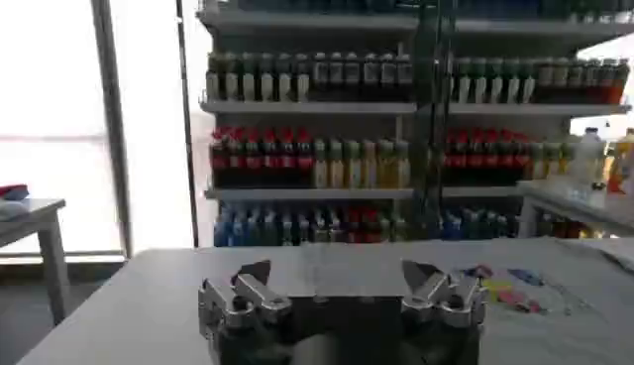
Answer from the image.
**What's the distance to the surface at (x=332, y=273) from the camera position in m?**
It's roughly 0.55 m from the lens.

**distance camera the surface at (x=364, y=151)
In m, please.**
1.41 m or so.

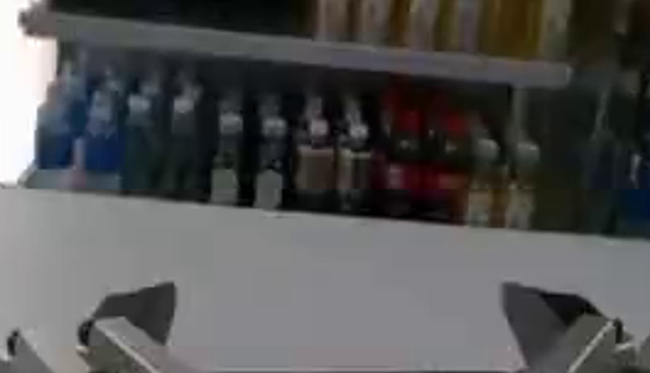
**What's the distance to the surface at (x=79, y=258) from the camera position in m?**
It's roughly 0.49 m from the lens.

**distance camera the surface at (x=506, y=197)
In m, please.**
1.41 m or so.

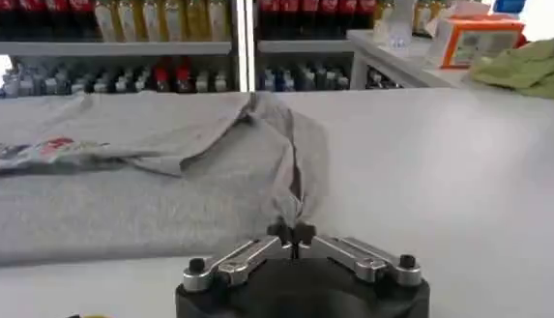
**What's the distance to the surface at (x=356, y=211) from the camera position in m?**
It's roughly 0.24 m from the lens.

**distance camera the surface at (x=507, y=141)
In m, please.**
0.35 m or so.

